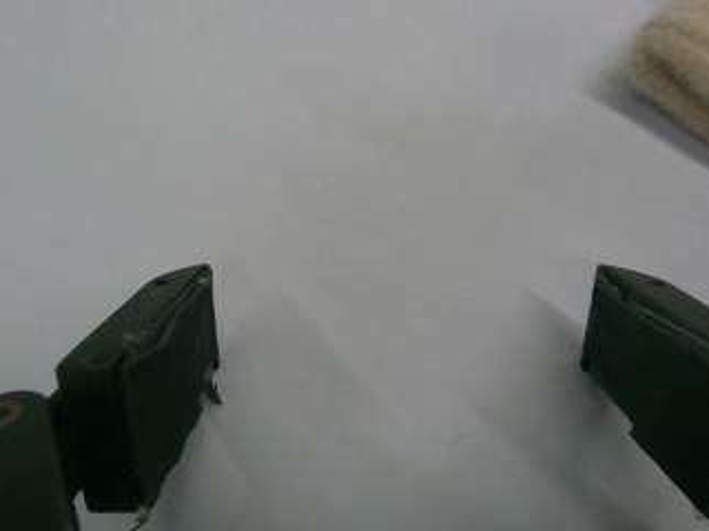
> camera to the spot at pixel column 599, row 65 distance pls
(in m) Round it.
Along the camera's viewing axis, the spot at pixel column 599, row 65 is 0.15 m out.
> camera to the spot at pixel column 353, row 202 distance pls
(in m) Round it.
Along the camera's viewing axis, the spot at pixel column 353, row 202 is 0.12 m out.
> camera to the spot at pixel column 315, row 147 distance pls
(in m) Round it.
Along the camera's viewing axis, the spot at pixel column 315, row 147 is 0.13 m out.
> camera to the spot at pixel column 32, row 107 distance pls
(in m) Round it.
Along the camera's viewing axis, the spot at pixel column 32, row 107 is 0.14 m out.
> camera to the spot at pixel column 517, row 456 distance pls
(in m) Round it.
Along the camera's viewing axis, the spot at pixel column 517, row 456 is 0.09 m out.
